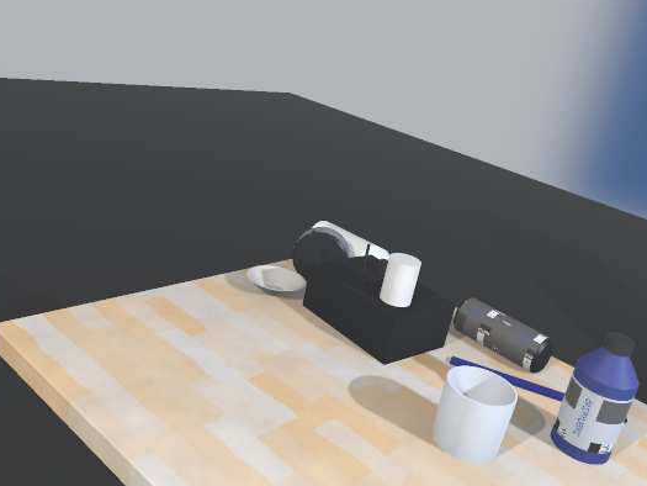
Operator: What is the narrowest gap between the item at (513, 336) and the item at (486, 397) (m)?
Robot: 0.165 meters.
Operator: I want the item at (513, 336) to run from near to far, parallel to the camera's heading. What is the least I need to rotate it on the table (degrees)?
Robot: 49°.
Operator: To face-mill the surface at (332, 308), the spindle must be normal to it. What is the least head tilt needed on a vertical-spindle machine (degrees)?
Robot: 90°.
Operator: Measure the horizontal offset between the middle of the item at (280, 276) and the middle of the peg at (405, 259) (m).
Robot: 0.185 meters.
